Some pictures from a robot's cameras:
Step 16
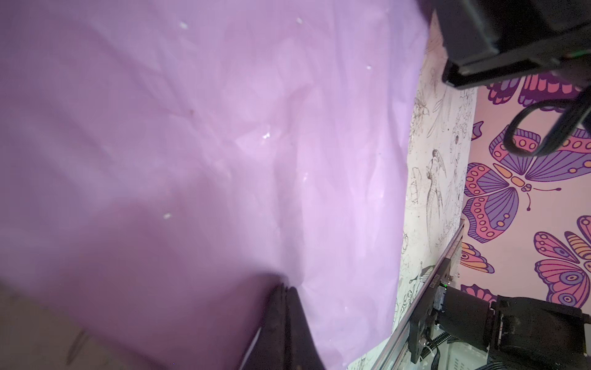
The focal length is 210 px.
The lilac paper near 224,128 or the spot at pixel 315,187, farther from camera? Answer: The spot at pixel 315,187 is further away.
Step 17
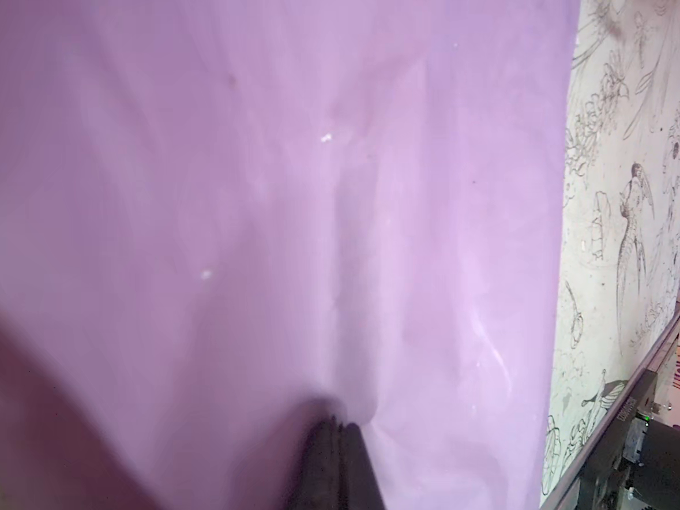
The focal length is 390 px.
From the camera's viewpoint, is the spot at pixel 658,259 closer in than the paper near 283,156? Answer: No
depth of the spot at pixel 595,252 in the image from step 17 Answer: 236 mm from the camera.
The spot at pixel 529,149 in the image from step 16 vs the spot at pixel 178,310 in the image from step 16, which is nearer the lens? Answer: The spot at pixel 178,310 in the image from step 16 sits closer.
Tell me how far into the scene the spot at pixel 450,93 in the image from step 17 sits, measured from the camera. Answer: Close to 89 mm.
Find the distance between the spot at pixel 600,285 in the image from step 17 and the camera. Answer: 254 mm.
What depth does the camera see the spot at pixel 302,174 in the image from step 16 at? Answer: 82 mm from the camera.
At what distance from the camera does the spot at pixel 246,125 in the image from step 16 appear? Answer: It's 64 mm away.
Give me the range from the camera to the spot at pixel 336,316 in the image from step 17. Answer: The camera is 88 mm from the spot at pixel 336,316 in the image from step 17.
